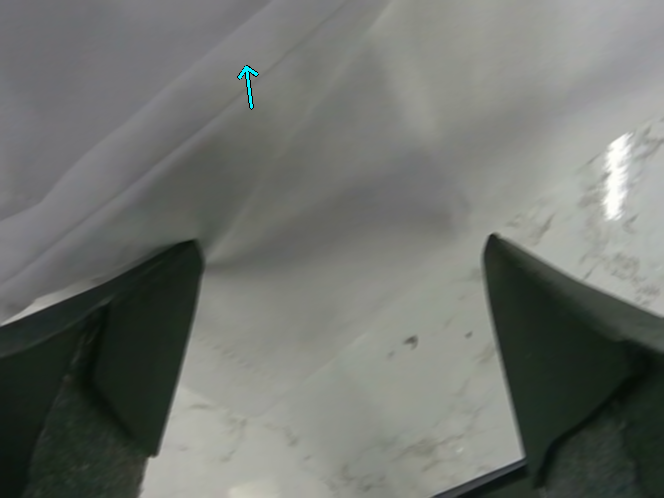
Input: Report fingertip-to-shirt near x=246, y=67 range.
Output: I'd put it at 59 mm.
